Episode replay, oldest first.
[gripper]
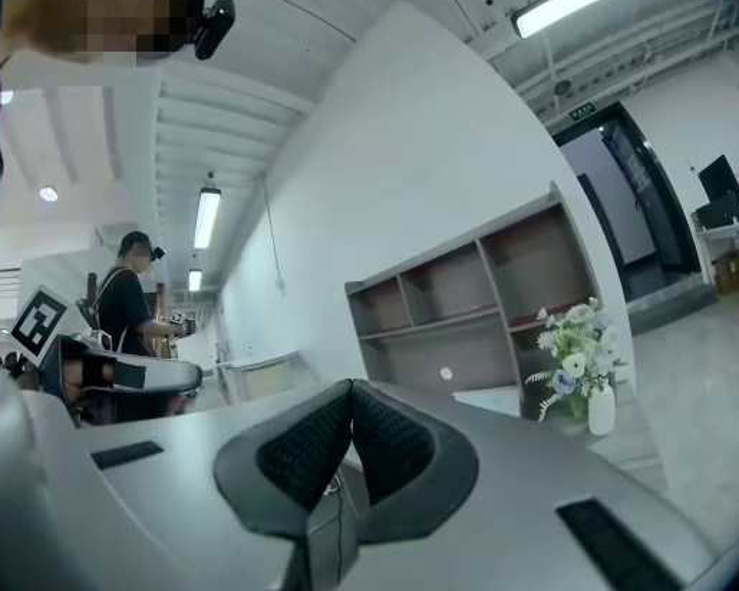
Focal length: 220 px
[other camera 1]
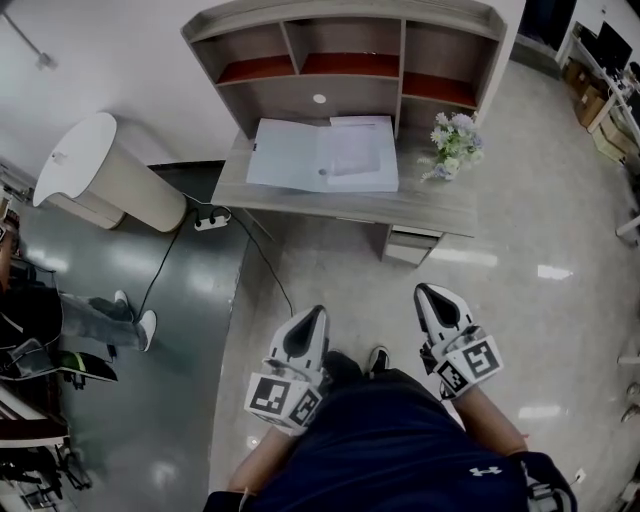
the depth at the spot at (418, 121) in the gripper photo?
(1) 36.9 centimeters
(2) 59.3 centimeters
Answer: 2
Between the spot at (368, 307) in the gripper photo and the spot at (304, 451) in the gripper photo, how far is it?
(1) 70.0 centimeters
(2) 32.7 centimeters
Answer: 1
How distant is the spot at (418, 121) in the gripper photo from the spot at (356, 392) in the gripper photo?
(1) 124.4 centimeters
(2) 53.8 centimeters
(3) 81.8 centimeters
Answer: 3
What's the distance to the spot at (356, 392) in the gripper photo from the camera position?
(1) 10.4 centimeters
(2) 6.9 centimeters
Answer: 1
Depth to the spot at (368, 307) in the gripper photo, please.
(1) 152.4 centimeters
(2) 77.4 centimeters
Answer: 2
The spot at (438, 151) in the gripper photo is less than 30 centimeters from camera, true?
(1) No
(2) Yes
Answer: 1
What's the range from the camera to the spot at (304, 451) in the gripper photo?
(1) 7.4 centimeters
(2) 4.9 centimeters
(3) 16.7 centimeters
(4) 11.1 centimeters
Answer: 1
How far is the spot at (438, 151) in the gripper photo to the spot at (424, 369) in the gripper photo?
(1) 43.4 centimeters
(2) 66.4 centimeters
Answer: 2
